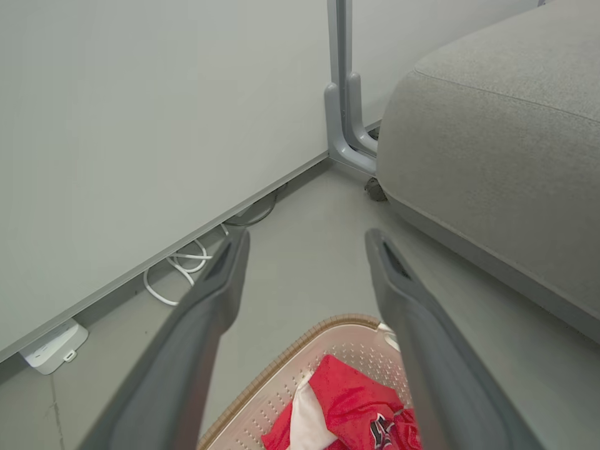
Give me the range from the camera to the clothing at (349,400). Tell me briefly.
Roughly 36.0cm from the viewpoint.
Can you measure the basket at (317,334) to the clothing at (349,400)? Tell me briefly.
Looks like 8.5cm.
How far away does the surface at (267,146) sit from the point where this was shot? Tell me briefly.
Approximately 64.5cm.
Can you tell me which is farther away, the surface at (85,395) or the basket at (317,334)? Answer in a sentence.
The surface at (85,395) is further.
